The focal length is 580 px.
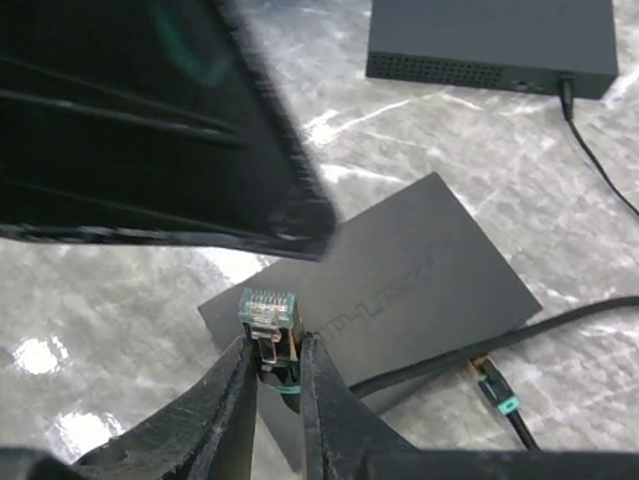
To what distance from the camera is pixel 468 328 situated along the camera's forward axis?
0.306 meters

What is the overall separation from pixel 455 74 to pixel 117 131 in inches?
12.67

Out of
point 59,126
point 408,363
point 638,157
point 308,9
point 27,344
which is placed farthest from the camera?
point 308,9

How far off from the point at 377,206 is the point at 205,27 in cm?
23.7

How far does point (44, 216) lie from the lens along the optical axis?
101 millimetres

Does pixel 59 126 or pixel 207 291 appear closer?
pixel 59 126

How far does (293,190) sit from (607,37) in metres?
0.345

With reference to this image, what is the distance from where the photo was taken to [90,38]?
3.82 inches

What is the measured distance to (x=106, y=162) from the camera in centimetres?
10.6

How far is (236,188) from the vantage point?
0.390ft

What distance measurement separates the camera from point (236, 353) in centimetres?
13.1

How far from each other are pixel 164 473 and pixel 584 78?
1.277 ft

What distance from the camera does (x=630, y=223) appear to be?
36.1cm

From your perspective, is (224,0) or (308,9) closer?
(224,0)

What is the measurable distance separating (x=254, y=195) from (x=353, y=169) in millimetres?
255

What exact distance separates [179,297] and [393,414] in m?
0.139

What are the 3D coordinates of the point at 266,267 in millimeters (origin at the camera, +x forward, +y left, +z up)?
(316, 30, -16)

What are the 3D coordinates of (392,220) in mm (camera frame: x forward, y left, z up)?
(329, -41, 10)

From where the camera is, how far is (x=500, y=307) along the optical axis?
0.311m

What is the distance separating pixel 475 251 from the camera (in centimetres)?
32.4

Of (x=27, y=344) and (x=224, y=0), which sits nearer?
(x=224, y=0)

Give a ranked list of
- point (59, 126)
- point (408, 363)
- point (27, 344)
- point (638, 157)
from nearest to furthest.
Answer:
point (59, 126) < point (408, 363) < point (27, 344) < point (638, 157)

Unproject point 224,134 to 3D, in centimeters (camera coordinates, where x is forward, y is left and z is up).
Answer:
(11.3, 1.8, 2.0)
